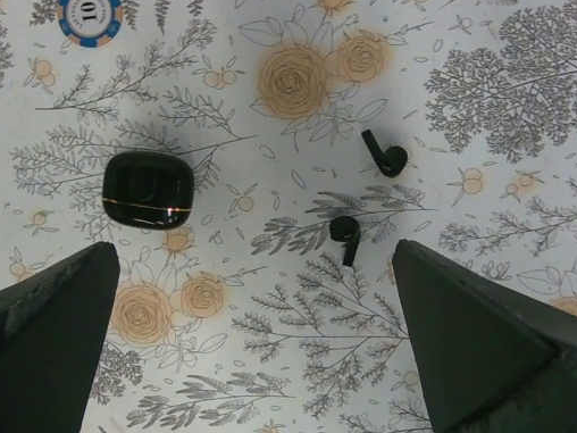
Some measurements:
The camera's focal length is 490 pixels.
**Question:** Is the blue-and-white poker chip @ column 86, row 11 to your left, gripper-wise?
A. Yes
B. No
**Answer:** A.

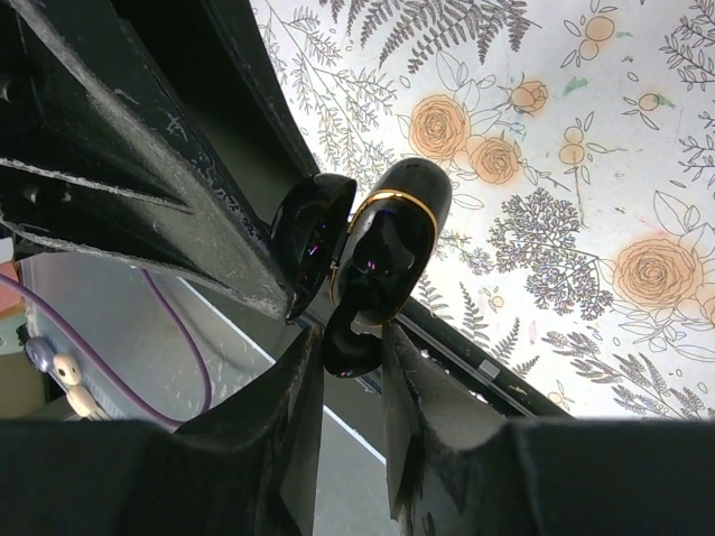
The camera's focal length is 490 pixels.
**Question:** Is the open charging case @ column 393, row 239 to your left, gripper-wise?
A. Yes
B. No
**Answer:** B.

